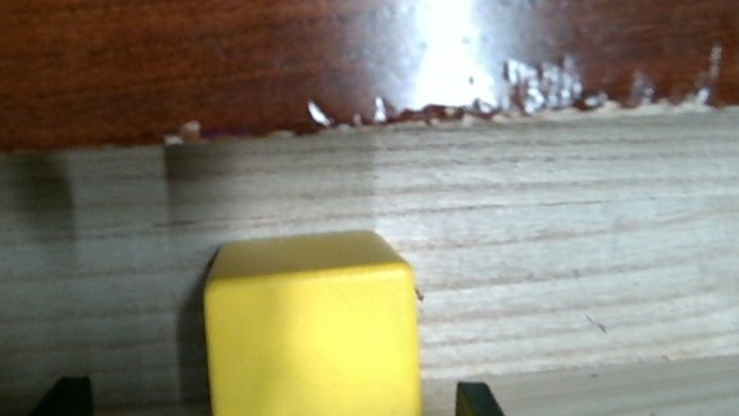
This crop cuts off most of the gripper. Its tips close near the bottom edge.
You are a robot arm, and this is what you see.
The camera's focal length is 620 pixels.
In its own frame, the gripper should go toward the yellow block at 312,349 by 0.9 centimeters to the right and 1.9 centimeters up.
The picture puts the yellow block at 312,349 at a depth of 14.9 centimeters.
